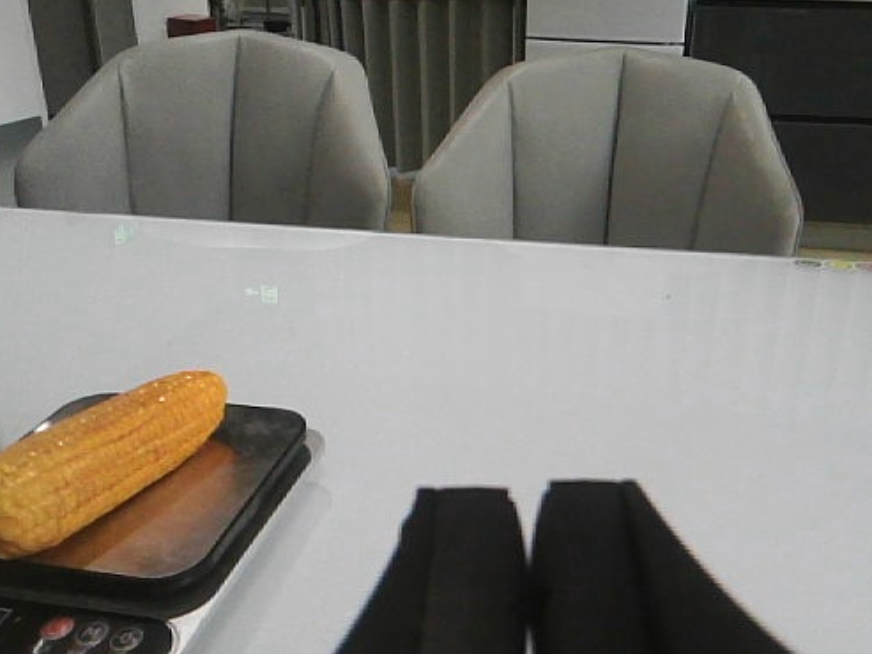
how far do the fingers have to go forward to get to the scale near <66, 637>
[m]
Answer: About 0.174 metres.
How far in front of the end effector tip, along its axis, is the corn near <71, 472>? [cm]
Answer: About 21.6 centimetres.
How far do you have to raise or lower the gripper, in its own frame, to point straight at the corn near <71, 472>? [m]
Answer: Down by 0.118 metres.
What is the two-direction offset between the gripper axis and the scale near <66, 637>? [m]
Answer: Left by 0.174 metres, down by 0.165 metres.
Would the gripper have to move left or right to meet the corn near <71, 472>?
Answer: Left.
